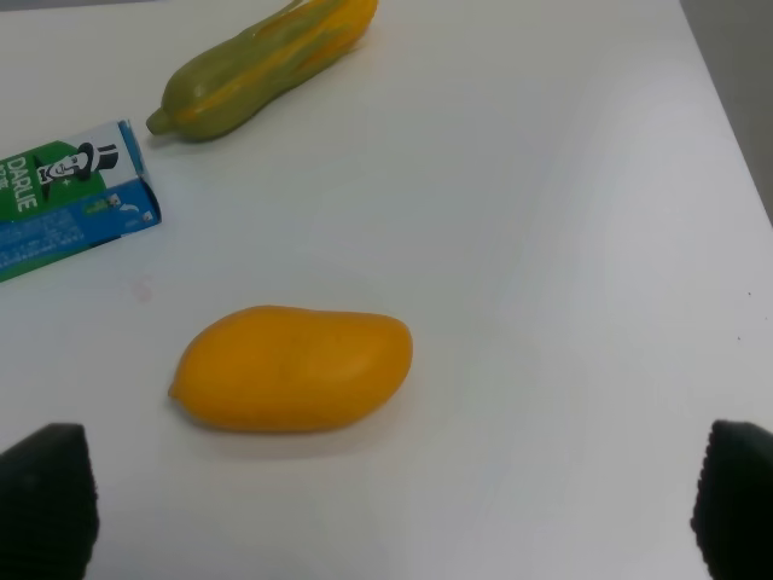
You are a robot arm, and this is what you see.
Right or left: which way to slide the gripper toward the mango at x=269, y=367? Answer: left
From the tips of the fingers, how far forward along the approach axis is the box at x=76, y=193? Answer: 33.4 centimeters
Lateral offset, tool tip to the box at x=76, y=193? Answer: left 18.9 centimeters
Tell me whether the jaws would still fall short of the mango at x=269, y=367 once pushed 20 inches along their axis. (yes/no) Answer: no
